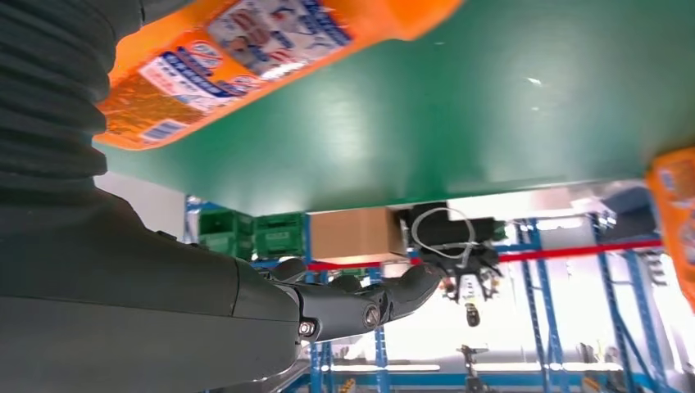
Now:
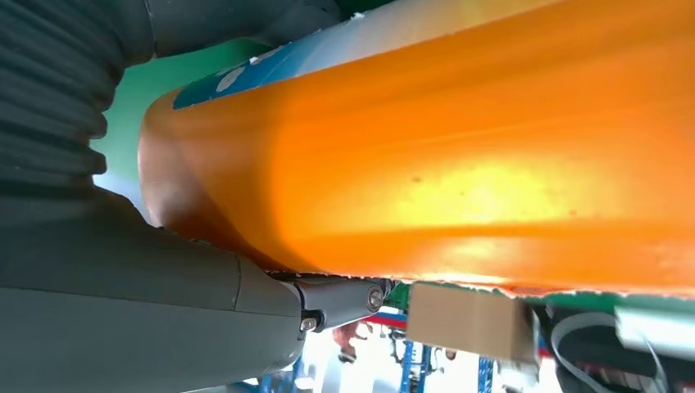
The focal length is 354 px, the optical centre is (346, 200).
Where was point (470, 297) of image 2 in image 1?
[356, 214]
